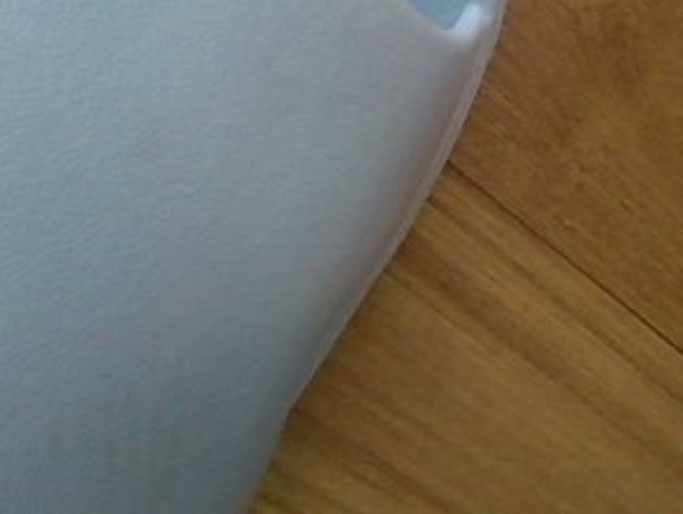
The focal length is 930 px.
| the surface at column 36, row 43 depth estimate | 0.071 meters. |
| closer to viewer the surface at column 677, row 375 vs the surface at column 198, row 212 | The surface at column 198, row 212. |
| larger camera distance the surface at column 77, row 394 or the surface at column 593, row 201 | The surface at column 593, row 201. |
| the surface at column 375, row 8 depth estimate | 0.086 meters. |
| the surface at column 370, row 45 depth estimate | 0.087 meters. |
